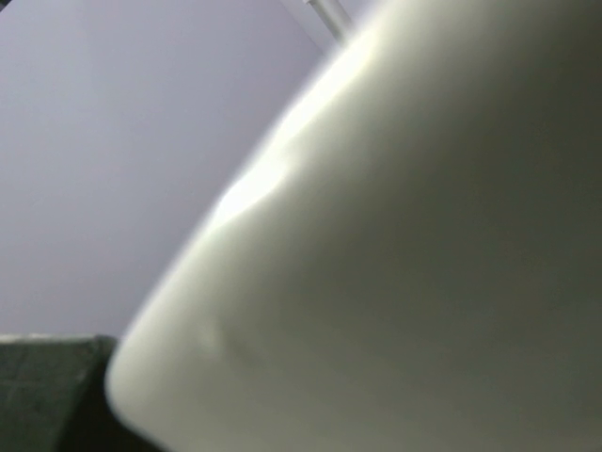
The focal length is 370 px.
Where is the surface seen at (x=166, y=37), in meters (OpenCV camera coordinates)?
(-0.277, -0.365, 0.717)

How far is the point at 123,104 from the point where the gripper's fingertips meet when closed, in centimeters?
71.6

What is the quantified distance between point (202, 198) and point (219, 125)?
0.157 m

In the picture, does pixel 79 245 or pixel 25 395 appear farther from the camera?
pixel 79 245

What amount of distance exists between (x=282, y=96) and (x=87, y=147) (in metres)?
0.405

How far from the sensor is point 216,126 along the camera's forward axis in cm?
77.4

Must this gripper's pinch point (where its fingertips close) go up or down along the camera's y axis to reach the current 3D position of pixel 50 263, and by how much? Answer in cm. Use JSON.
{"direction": "down", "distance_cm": 6.1}

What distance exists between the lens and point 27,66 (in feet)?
2.176

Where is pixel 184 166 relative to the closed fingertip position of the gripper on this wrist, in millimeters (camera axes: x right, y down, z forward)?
(-253, -139, 621)

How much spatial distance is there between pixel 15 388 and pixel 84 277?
2.815 ft

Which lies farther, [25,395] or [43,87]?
[43,87]

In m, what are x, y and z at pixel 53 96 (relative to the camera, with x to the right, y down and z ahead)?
(-0.477, -0.238, 0.683)

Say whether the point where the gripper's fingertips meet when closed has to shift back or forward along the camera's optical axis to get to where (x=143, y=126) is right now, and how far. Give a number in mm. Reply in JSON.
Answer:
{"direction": "forward", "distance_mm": 586}

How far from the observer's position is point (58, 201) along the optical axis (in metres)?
0.722

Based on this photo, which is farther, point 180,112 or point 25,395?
point 180,112

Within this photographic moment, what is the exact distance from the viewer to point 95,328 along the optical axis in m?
0.785

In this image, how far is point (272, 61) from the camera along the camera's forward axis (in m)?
0.782

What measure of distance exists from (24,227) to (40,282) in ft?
0.379

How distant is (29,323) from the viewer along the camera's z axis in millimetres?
755

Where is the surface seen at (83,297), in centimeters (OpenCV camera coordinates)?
(-47.2, 15.3, 76.8)

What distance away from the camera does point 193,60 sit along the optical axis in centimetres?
73.8

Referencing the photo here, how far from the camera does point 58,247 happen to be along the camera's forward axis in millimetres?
739

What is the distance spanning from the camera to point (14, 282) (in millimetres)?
728

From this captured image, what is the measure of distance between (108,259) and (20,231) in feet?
0.544

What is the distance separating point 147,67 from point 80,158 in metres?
0.221
